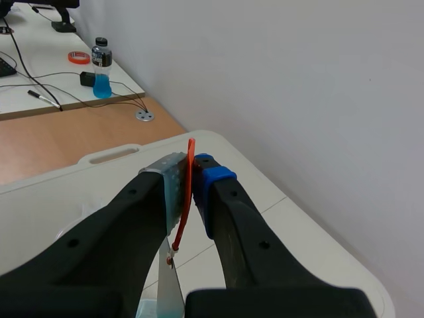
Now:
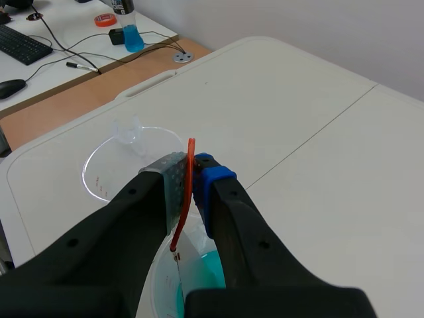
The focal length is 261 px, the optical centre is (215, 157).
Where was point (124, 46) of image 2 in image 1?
[91, 89]
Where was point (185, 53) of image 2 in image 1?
[147, 113]
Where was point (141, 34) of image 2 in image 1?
[111, 82]
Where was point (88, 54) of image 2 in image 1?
[53, 88]
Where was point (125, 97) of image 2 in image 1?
[88, 163]
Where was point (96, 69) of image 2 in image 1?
[58, 105]
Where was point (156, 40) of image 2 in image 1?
[123, 92]
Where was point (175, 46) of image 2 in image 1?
[140, 104]
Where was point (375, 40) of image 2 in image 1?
[294, 157]
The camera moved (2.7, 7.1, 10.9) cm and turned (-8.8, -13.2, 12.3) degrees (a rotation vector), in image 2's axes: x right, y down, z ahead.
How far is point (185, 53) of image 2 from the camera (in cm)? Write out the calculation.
Same point in image 1: (147, 113)
Lens distortion: small
Corrected for the turn = (147, 113) rotated by (8.8, 13.2, -12.3) degrees = (195, 82)
Parallax in y = 82 - 53 = 29 px
Pixels from centre = 82 - 157 = -75 px
Depth = (focal length · move down - pixels from centre · move ahead) / parallax = (261 · 7.1 - (-75) · 10.9) / 29 = (1853.1 - (-817.5)) / 29 = 2670.6 / 29 = 92.1 cm
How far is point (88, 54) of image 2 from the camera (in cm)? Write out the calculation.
Same point in image 1: (53, 88)
Lens distortion: small
Corrected for the turn = (53, 88) rotated by (8.8, 13.2, -12.3) degrees = (108, 82)
Parallax in y = 82 - 54 = 28 px
Pixels from centre = 82 - 157 = -75 px
Depth = (focal length · move down - pixels from centre · move ahead) / parallax = (261 · 7.1 - (-75) · 10.9) / 28 = (1853.1 - (-817.5)) / 28 = 2670.6 / 28 = 95.4 cm
